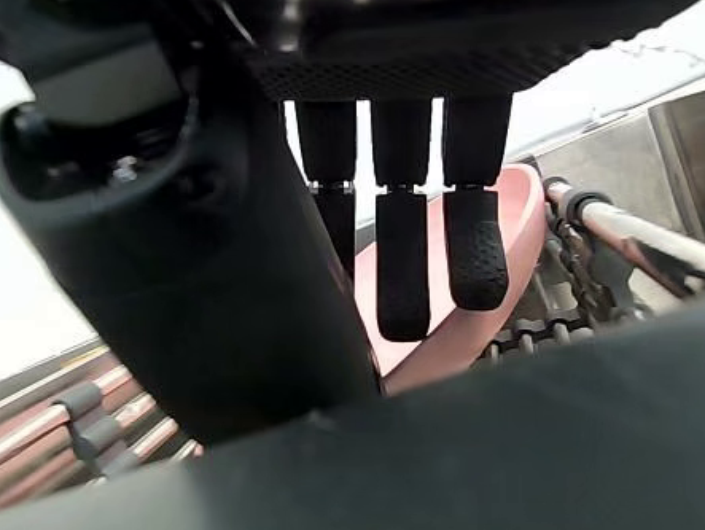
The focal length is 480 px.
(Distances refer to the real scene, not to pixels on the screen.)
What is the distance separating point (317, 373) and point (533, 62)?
5.3 cm

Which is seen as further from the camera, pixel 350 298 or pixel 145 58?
pixel 350 298

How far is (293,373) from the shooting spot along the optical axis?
0.222 ft

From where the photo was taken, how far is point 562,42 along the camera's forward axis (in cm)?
5.9

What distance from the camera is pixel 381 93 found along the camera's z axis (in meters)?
0.074

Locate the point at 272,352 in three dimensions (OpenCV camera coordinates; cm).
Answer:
(-1.1, 1.2, 6.5)

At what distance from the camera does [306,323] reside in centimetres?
6.6

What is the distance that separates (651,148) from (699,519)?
11.11 inches

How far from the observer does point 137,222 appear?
0.165ft

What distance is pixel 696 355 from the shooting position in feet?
0.134

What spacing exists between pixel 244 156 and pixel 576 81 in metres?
0.433

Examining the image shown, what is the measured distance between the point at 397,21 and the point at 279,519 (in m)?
0.052

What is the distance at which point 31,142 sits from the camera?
0.173ft

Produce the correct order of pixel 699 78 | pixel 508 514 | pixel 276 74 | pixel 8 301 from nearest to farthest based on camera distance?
pixel 508 514 < pixel 276 74 < pixel 699 78 < pixel 8 301

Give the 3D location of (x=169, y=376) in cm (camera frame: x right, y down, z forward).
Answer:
(-2.4, 1.4, 6.3)

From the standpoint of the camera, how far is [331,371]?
72 millimetres

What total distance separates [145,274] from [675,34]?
47.1 cm

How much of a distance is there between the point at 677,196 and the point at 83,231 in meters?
0.278

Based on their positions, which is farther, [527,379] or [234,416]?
[234,416]

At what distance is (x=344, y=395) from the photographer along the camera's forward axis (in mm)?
74

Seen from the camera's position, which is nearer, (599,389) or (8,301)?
(599,389)

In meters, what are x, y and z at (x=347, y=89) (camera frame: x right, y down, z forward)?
(-0.001, -0.027, 0.073)

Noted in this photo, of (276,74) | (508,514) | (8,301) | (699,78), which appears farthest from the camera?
(8,301)
